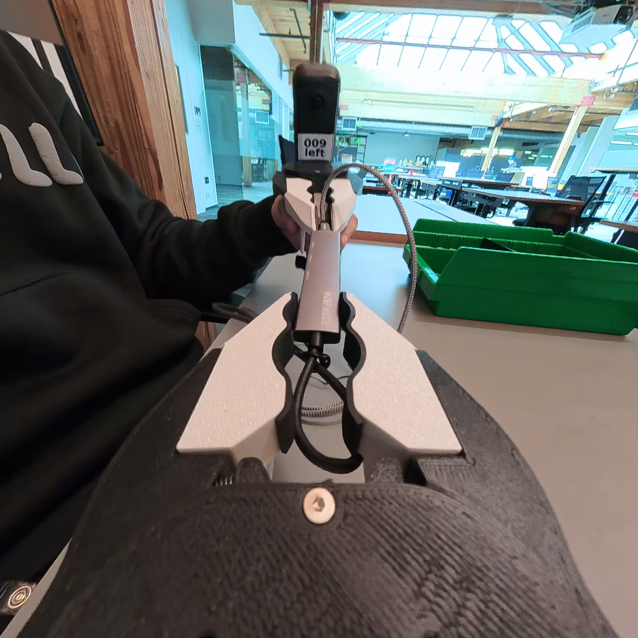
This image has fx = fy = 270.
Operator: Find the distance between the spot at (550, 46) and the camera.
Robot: About 15.1 feet.
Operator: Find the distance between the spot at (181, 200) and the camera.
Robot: About 2.5 feet.
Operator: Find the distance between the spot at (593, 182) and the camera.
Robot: About 10.6 feet.
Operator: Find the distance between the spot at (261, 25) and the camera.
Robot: About 15.9 feet.
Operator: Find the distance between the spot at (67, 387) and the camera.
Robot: About 0.7 feet.
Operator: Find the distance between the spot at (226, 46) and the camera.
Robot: About 13.5 feet.
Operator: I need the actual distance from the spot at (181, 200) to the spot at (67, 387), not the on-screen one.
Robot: About 2.4 feet.
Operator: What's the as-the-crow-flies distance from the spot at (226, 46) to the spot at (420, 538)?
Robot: About 19.8 feet.
